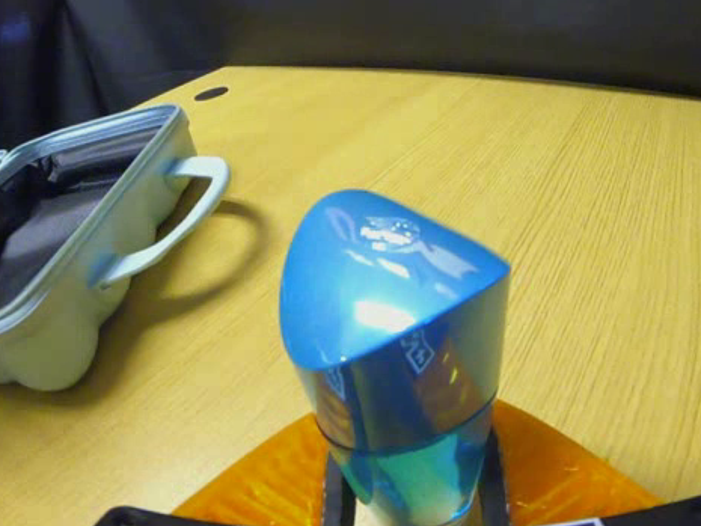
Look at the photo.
pixel of the suitcase: x=50, y=300
pixel of the blue bottle: x=395, y=363
